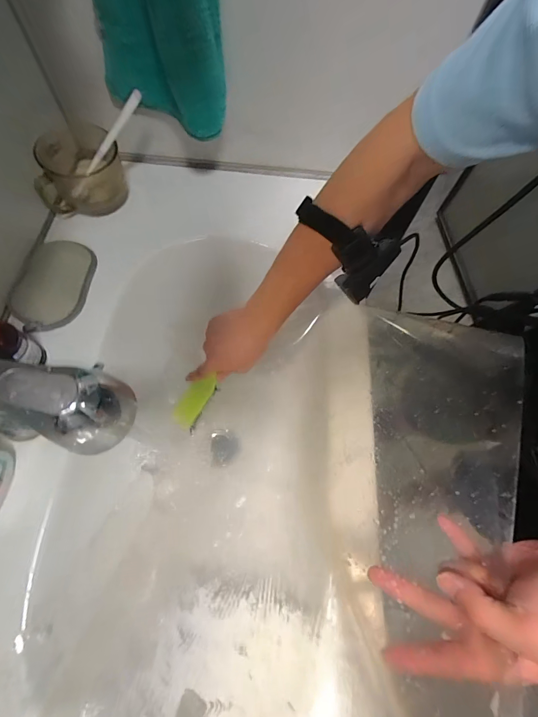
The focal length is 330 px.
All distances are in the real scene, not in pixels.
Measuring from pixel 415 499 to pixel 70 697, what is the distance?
0.365m

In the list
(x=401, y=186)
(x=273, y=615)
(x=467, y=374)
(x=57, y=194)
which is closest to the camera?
(x=401, y=186)

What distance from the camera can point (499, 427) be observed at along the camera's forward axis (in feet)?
0.900

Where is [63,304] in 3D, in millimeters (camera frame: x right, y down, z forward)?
(-278, -73, 441)

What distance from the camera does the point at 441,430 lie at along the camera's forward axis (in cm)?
29.7

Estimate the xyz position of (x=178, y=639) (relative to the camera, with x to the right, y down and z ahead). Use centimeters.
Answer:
(-9.7, 30.3, 35.1)

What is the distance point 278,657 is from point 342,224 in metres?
0.435

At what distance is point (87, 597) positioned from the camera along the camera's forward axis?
0.356m

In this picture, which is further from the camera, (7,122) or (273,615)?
(7,122)

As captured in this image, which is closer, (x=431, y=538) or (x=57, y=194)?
(x=431, y=538)

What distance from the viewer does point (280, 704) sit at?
304 millimetres

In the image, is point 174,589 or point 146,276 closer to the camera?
point 174,589

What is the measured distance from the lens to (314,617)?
13.14 inches

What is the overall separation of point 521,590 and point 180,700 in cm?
32.8

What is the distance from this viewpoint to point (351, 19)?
330 mm

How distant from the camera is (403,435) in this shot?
0.309 meters

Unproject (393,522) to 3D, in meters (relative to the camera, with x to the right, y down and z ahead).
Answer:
(0.103, 0.135, 0.268)

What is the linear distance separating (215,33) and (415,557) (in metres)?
0.568

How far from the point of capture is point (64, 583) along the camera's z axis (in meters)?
0.354

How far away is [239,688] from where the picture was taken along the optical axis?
31.9cm

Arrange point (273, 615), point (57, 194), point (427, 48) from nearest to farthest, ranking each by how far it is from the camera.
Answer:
point (273, 615) → point (427, 48) → point (57, 194)

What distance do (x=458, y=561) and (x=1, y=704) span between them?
0.415 m

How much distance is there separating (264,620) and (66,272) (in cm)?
50.4
